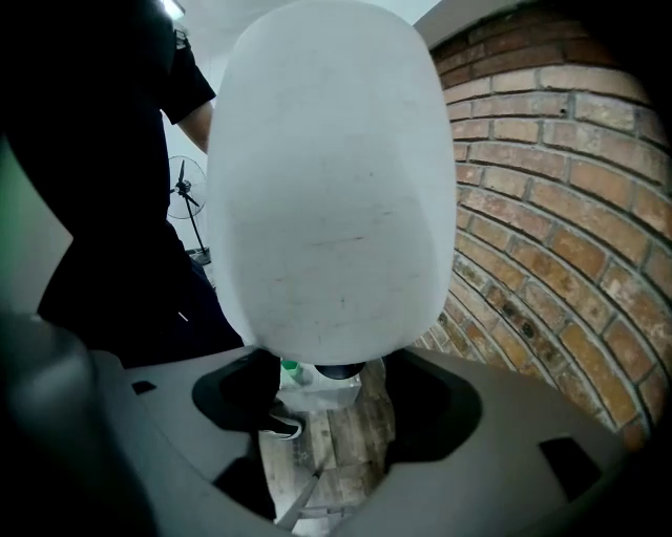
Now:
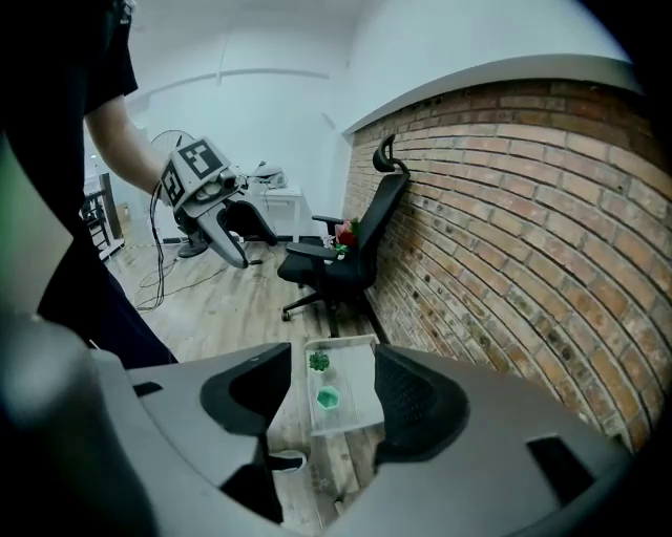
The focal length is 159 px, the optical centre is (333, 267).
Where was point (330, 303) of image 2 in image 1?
hidden
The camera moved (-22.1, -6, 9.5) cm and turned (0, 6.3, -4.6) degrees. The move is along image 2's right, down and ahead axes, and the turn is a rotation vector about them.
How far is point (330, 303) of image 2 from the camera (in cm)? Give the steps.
Match in image 1: hidden, so can't triangulate
Estimated depth ≈ 114.6 cm
